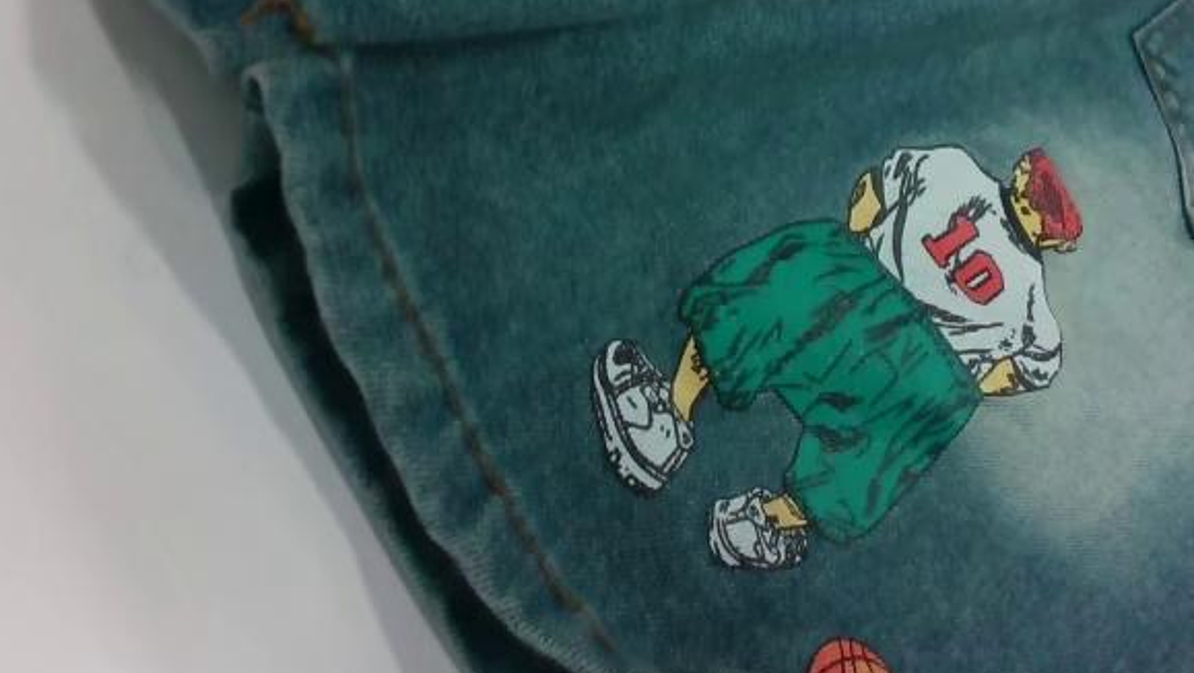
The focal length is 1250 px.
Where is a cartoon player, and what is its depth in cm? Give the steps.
Position in the image: (896, 316)
Endpoints: (773, 234), (937, 454)
Size in the image = √((937 − 773)² + (454 − 234)²) = 274 px
Actual size ≈ 5.6 cm
Depth = focal length × actual size ÷ size in the image = 1250 × 5.6 ÷ 274 = 25.5 cm
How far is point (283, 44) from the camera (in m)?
0.177
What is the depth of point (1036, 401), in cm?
27.5
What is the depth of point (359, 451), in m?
0.181
